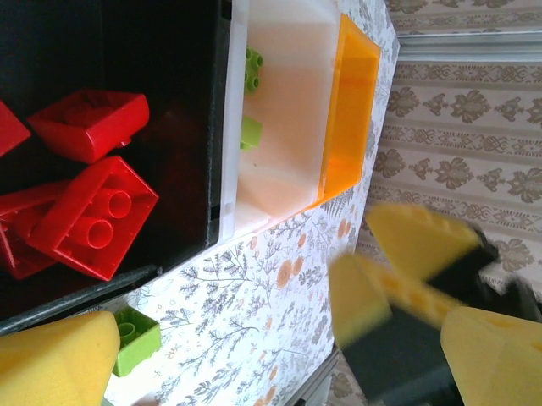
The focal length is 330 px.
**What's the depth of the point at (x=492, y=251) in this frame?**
Approx. 7.6 inches.

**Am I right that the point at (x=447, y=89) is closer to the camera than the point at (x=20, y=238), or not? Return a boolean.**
False

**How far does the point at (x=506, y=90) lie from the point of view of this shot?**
Approx. 25.5 inches.

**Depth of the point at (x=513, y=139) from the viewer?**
Approx. 25.3 inches.

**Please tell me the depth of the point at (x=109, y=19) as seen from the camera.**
Approx. 6.5 inches.

